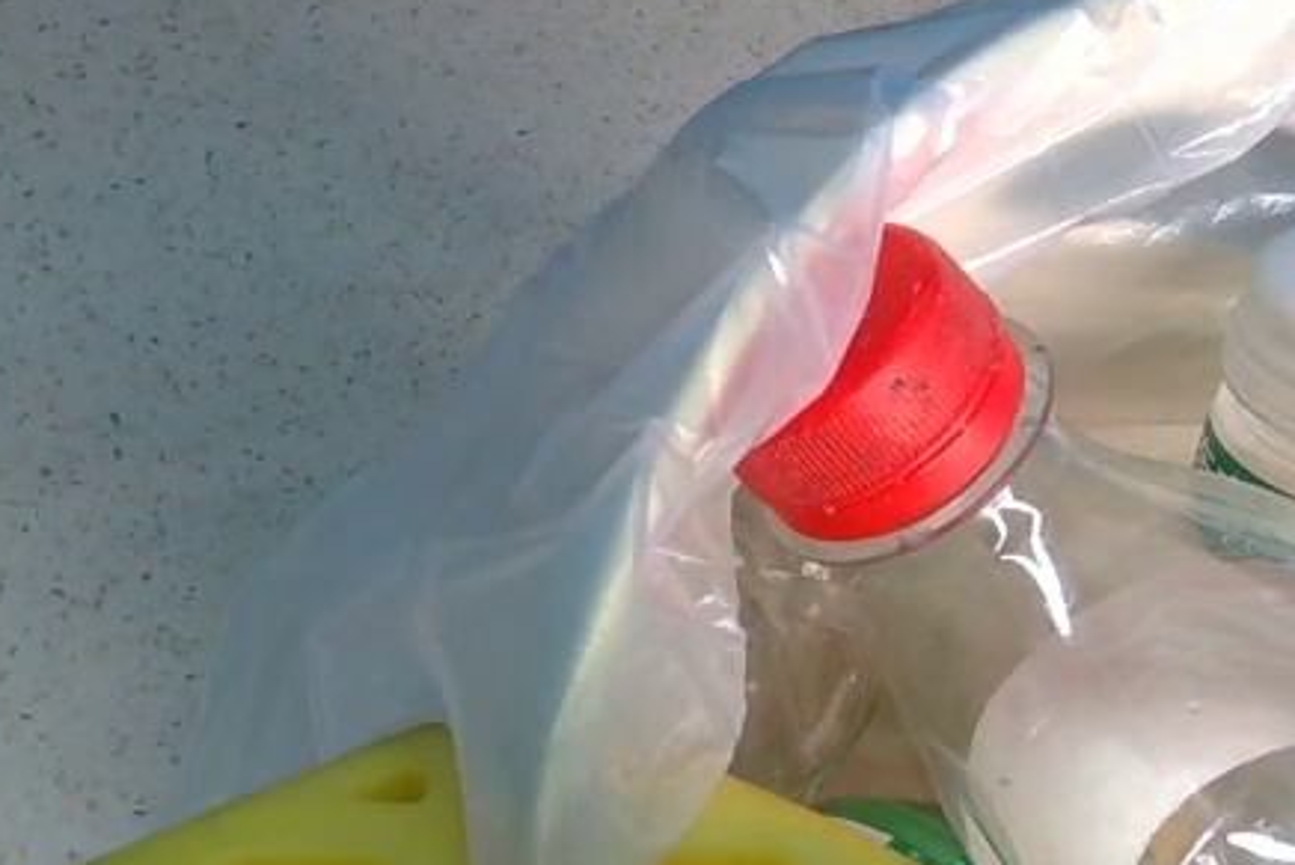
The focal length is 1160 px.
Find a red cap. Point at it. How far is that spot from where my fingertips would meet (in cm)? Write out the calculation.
Where the fingertips would meet: at (505, 788), depth ≈ 9.3 cm
Red cap: at (916, 411), depth ≈ 10.5 cm
Ahead = object depth − fingertip depth = 10.5 − 9.3 = 1.2 cm
Right of the fingertips ≈ 3.8 cm
Down from the fingertips ≈ -3.0 cm
Straight-line distance = √(ahead² + right² + down²) = √(1.2² + 3.8² + (-3.0)²) = 5.0 cm
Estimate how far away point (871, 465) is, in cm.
10.7
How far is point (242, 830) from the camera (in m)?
0.072
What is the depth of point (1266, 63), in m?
0.131
